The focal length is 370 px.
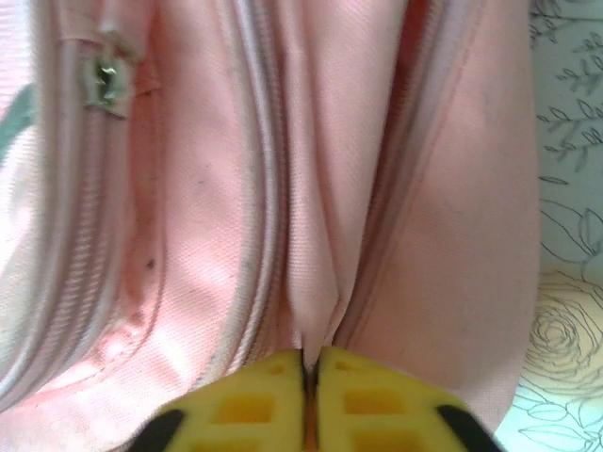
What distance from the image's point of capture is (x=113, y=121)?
0.087m

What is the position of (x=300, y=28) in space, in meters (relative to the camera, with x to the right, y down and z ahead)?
(-0.001, -0.044, 0.082)

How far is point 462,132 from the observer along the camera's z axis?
0.311 ft

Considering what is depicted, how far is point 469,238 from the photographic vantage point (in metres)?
0.103

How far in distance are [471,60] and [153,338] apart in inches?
4.50

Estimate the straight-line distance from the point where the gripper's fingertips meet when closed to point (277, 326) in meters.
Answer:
0.013

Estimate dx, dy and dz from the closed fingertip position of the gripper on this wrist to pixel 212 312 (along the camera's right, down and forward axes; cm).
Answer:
(-2.5, -1.3, 0.4)

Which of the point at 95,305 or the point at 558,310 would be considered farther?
the point at 558,310

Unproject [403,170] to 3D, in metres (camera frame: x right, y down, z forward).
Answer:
(0.027, -0.015, 0.098)

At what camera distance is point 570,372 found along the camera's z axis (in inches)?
4.47

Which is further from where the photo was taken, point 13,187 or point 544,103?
point 544,103

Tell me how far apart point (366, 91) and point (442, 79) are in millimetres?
24

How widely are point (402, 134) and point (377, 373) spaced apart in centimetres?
5.9

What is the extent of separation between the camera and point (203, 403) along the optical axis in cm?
6.5

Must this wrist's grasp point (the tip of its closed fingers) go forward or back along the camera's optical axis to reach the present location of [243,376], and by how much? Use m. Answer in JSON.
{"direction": "back", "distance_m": 0.018}

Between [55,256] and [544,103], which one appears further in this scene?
[544,103]

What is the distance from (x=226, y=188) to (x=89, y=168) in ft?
0.104

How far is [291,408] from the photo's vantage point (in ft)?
0.208

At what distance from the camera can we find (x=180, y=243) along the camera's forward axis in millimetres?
100

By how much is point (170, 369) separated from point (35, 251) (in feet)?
0.159

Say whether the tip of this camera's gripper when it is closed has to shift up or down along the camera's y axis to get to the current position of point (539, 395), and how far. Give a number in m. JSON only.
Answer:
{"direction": "down", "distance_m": 0.020}

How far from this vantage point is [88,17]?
7.9 cm

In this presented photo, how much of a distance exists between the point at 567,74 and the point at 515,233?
0.054 meters

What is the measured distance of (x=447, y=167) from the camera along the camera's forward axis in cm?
9.7

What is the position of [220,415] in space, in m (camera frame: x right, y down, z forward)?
(-0.015, 0.033, 0.064)
